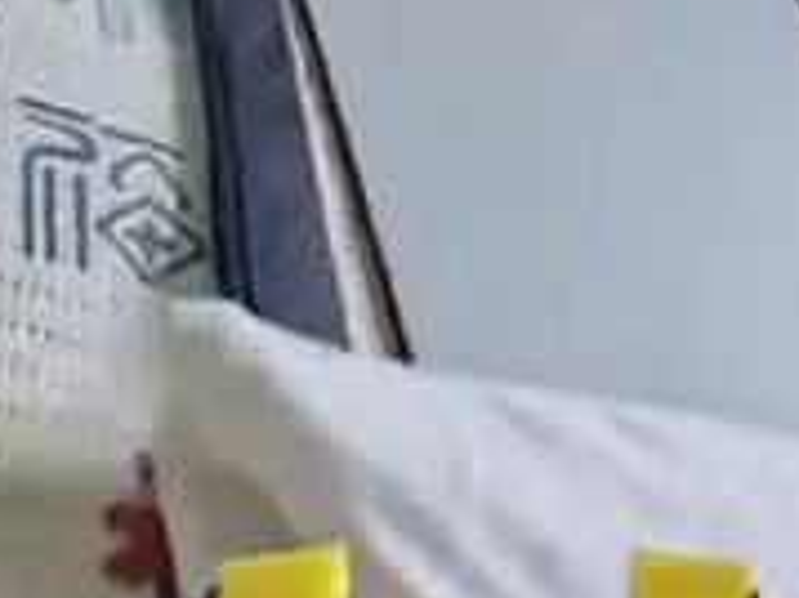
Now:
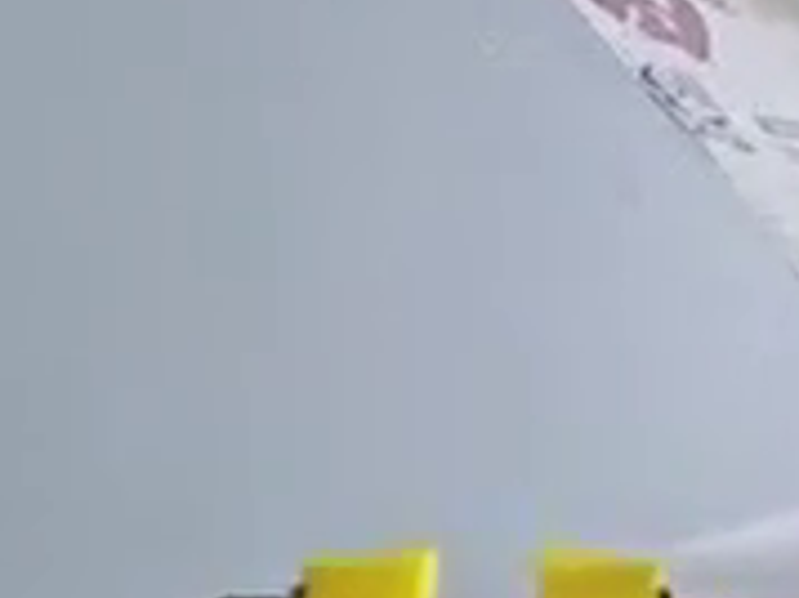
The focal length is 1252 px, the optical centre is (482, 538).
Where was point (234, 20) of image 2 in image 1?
[689, 76]
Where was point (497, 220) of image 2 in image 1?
out of view
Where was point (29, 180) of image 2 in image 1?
[599, 134]
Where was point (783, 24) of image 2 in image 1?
out of view
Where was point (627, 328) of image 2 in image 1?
out of view
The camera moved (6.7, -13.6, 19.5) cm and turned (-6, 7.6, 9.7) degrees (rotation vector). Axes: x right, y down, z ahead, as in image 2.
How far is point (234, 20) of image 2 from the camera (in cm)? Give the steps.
Match in image 1: (689, 76)
Lens distortion: too large to triangulate
Estimated depth ≈ 42.4 cm
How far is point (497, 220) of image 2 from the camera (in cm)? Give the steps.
Match in image 1: out of view, so can't triangulate
Estimated depth ≈ 41.8 cm
